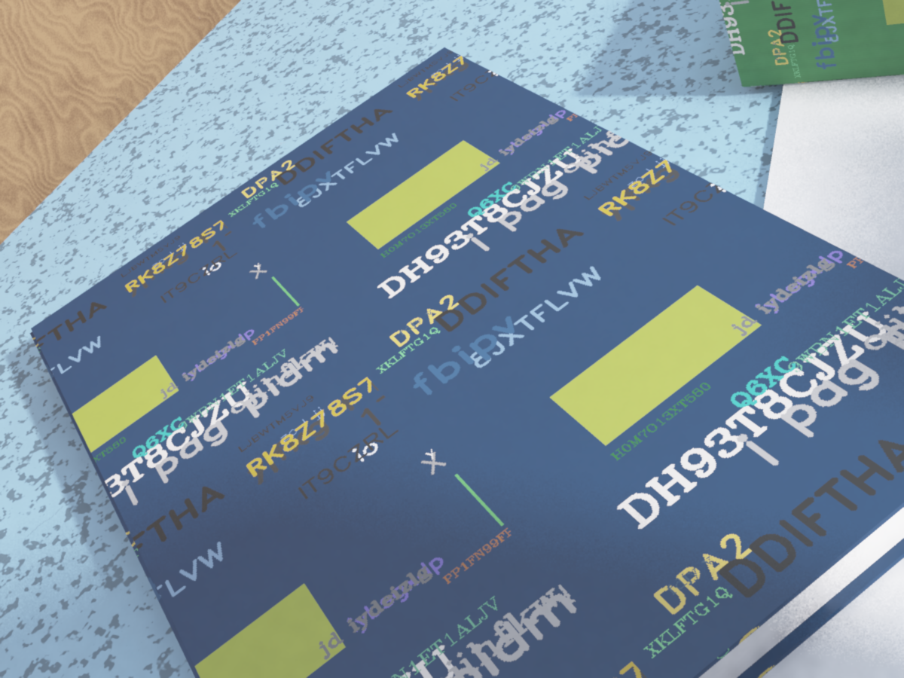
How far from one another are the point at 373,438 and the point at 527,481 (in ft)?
0.122

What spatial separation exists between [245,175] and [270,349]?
108 millimetres

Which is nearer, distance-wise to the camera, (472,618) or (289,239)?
(472,618)

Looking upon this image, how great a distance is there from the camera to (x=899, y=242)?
0.229m

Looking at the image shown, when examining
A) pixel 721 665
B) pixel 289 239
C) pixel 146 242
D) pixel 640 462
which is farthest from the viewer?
pixel 146 242

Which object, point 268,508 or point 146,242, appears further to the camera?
point 146,242

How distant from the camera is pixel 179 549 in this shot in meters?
0.227

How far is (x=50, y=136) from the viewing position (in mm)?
513

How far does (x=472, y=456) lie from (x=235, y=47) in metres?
0.261

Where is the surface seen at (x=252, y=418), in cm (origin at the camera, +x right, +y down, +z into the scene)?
(-4.2, 1.7, 24.8)

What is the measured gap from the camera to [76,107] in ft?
1.711

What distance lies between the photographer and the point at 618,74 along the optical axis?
12.39 inches

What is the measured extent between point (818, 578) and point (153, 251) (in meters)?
0.204

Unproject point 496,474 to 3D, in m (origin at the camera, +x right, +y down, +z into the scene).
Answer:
(0.008, 0.024, 0.209)

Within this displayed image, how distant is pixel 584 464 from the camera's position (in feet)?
0.667

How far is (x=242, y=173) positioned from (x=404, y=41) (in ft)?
0.227

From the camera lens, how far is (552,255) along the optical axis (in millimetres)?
248

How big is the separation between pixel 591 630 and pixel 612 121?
0.158 m

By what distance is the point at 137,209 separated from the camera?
14.44 inches

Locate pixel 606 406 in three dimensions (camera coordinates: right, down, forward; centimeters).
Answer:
(2.8, 1.2, 21.1)

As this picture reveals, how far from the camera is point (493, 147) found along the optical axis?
287mm

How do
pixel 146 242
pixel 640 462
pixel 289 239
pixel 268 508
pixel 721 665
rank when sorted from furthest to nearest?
pixel 146 242 > pixel 289 239 > pixel 268 508 > pixel 640 462 > pixel 721 665
